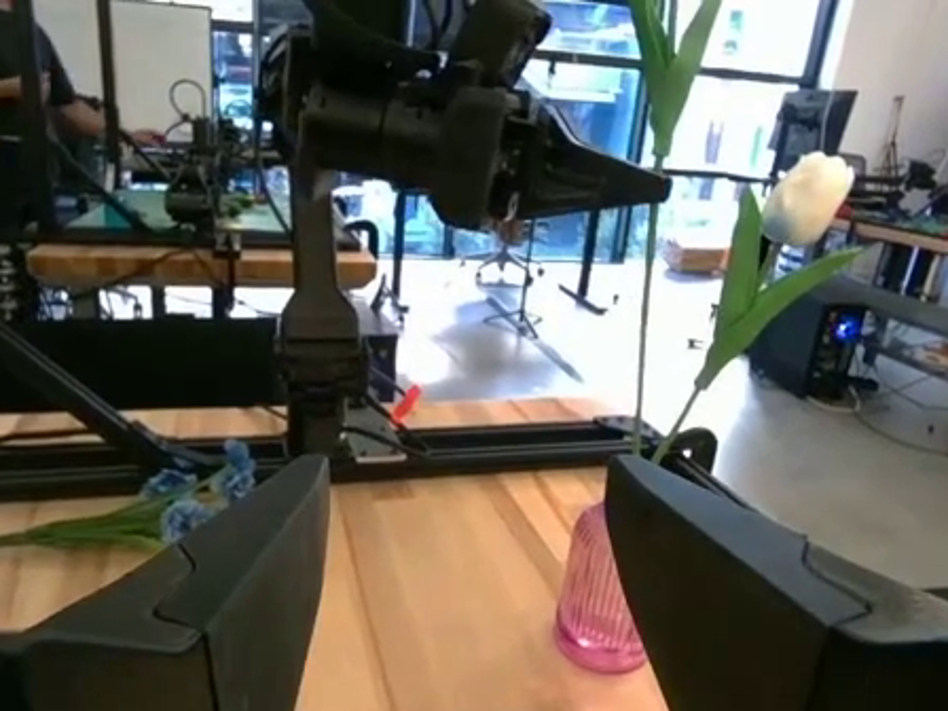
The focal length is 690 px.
Suppose the pink vase and the long leaf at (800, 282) trade spots. Would the pink vase then be the one farther left in the image?
no
Loading items starting from the right side of the image, is the pink vase loaded after or before the long leaf?
after
